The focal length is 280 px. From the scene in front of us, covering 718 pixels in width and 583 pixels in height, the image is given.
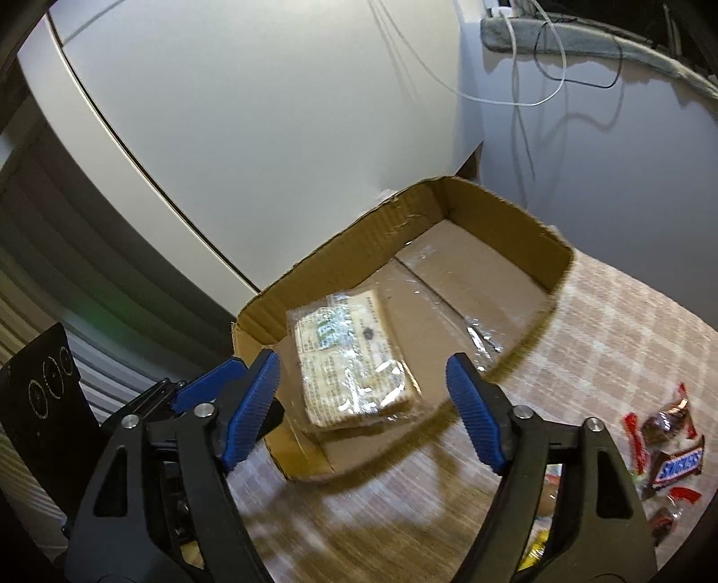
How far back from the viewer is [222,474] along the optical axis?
2.01 inches

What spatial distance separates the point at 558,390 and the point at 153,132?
39.8cm

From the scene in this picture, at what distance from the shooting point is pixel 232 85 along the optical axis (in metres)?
0.194

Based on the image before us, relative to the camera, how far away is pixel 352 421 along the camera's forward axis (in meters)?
0.180

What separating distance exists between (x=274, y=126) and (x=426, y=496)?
14.31 inches

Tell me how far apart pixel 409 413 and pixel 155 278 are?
1.227 feet

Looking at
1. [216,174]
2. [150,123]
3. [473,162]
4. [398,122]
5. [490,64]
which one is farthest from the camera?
[473,162]

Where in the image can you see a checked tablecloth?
[619,341]

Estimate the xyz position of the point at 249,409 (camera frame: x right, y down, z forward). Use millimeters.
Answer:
(-36, 41, 77)

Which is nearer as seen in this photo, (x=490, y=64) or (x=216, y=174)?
(x=216, y=174)

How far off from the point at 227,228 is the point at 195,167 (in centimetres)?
7.4

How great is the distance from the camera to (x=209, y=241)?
0.248m

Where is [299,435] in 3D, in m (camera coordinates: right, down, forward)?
(-0.049, 0.123, 0.195)

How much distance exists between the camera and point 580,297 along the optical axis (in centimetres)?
19.5

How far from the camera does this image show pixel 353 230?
0.859 feet

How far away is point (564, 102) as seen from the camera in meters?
0.357

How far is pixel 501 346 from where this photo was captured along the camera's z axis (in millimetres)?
199

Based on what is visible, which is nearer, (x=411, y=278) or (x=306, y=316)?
(x=306, y=316)
